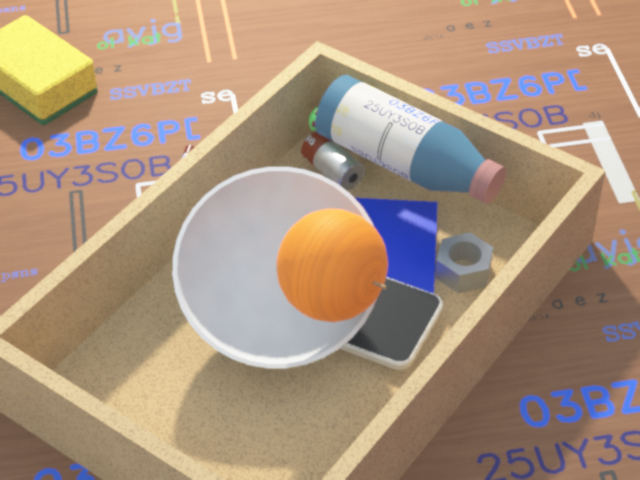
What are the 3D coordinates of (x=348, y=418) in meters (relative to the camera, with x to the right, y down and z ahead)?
(0.019, 0.122, 0.948)

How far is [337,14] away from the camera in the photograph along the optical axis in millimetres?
1262

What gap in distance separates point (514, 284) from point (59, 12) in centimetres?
54.8

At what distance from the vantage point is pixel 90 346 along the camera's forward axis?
99.5cm

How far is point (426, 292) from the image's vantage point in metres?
1.010

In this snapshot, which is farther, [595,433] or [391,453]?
[595,433]

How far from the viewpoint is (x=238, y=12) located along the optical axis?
1.266 m

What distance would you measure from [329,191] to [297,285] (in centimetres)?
10.2

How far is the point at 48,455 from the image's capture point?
0.934 metres

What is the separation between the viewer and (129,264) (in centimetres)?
100.5

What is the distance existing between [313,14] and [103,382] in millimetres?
445

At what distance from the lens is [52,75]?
1.152m

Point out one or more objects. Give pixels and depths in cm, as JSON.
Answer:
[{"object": "battery", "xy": [333, 161], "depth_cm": 109.0}, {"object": "bottle", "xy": [405, 140], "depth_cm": 101.3}]

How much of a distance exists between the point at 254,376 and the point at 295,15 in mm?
416

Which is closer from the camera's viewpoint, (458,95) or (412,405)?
(412,405)

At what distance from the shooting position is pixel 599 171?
100.8 centimetres

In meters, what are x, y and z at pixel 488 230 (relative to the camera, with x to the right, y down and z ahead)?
(0.130, -0.007, 1.069)

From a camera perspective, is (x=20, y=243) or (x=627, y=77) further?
(x=627, y=77)
